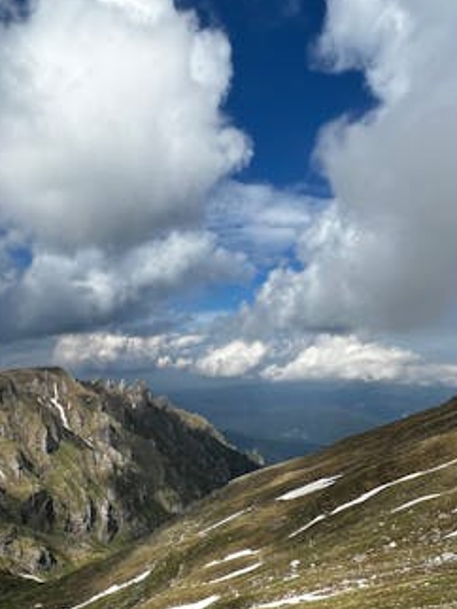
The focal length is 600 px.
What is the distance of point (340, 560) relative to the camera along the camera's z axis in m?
69.3

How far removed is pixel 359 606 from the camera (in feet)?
145

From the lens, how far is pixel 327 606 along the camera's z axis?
4766 centimetres

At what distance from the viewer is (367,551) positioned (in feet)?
227

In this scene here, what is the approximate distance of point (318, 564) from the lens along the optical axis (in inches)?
2838

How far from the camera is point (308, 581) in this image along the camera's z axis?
62.6m
